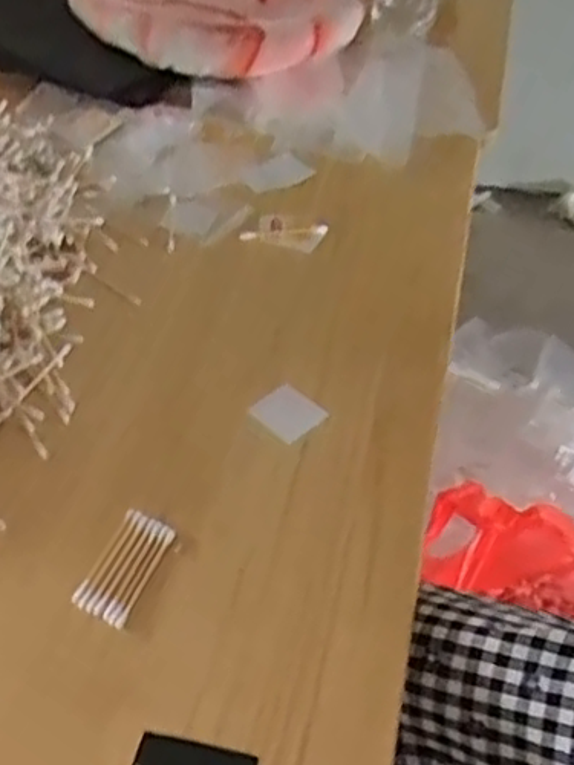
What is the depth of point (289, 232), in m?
0.77
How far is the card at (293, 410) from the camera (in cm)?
61.6
